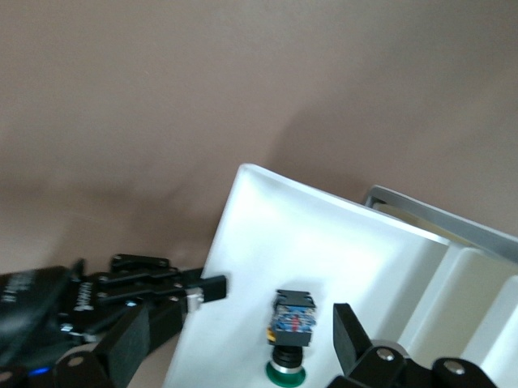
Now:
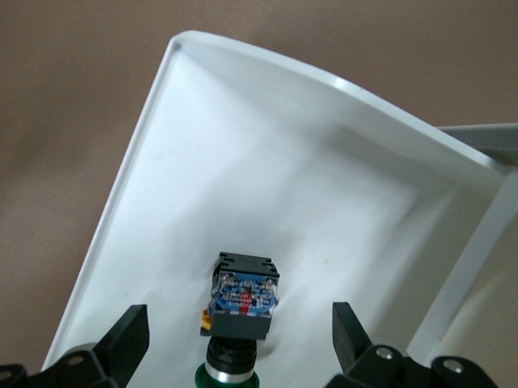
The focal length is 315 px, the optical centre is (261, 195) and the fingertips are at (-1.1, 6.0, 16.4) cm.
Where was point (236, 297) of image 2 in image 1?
[289, 320]
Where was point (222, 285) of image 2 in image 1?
[280, 313]
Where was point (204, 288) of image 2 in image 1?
[266, 314]
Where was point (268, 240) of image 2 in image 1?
[307, 282]
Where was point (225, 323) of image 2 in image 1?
[283, 337]
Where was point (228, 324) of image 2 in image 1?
[285, 337]
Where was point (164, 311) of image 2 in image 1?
[242, 328]
